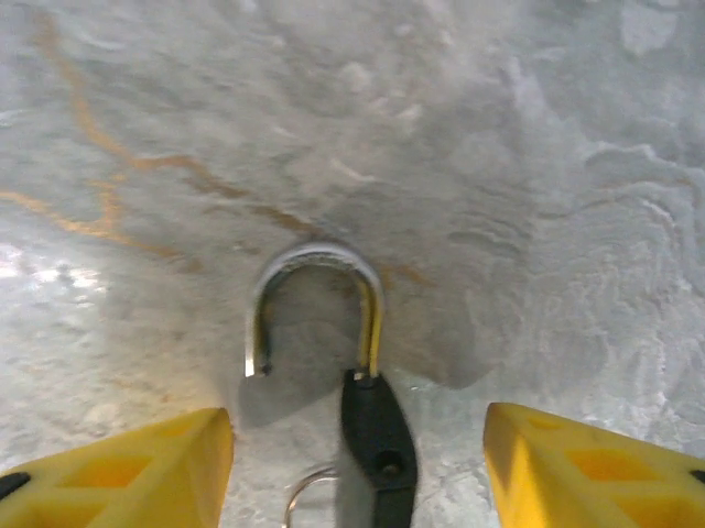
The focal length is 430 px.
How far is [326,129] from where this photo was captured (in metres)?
0.075

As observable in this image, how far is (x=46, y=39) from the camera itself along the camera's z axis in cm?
6.4

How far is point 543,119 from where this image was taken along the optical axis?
8.1 centimetres

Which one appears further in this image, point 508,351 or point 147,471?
point 508,351

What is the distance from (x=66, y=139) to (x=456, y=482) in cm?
11.7

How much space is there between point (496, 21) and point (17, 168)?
84mm

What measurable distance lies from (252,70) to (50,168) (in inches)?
1.46

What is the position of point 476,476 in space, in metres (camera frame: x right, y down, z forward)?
(0.033, 0.057, 0.115)

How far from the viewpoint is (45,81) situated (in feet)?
0.215

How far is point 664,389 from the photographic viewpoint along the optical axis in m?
0.114

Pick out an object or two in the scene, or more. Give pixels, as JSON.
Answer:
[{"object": "wire ring", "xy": [301, 496]}]

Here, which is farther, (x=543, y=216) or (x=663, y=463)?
(x=543, y=216)

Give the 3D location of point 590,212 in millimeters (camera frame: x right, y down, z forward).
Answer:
(50, -11, 91)

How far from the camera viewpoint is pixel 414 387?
100mm

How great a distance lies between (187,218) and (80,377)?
0.040 metres

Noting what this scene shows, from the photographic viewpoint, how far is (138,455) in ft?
0.235

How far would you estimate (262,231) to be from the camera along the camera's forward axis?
0.262ft
